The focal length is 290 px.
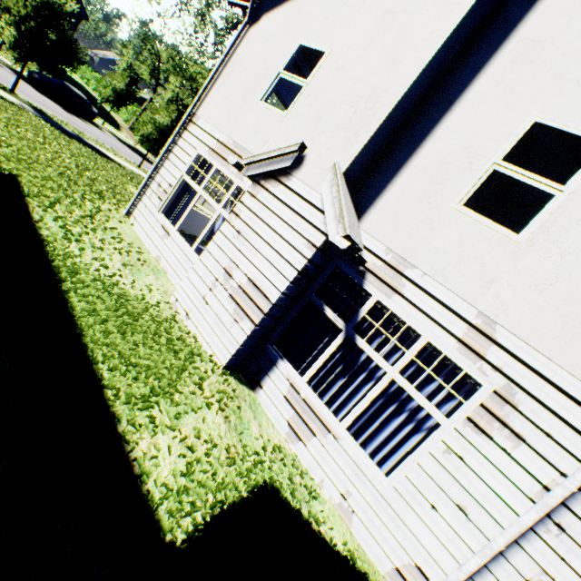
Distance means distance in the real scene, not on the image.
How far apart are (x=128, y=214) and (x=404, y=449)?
8.85 meters

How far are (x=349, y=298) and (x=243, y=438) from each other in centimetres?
266

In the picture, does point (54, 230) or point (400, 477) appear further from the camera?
point (54, 230)

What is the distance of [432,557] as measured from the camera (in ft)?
12.0

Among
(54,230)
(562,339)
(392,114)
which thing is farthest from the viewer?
(54,230)

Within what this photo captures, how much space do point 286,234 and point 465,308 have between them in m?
2.88

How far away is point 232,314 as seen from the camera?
16.9 feet

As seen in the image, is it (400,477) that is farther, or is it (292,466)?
(292,466)

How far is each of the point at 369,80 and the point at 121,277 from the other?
18.2 feet

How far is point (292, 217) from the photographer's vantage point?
4898 mm

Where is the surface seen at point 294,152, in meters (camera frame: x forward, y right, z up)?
(4.95, 0.07, 2.36)

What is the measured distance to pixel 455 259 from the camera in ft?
13.6

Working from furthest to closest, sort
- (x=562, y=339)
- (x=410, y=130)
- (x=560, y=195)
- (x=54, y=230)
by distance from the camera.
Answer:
(x=54, y=230), (x=410, y=130), (x=560, y=195), (x=562, y=339)

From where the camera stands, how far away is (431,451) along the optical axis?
3.86 metres

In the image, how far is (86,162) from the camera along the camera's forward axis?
11.2 m

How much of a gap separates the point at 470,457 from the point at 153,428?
151 inches

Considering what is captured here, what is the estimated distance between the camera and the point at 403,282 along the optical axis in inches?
174

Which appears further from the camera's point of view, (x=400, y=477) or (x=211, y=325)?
(x=211, y=325)

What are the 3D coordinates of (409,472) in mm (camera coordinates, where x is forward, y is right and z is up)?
(3936, 1617, -2466)

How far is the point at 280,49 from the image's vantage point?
6.64 meters

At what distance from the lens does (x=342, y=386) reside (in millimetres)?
4906

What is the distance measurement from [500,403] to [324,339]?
8.75 ft

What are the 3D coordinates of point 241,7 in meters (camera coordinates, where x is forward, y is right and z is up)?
(7.92, -1.32, 7.71)
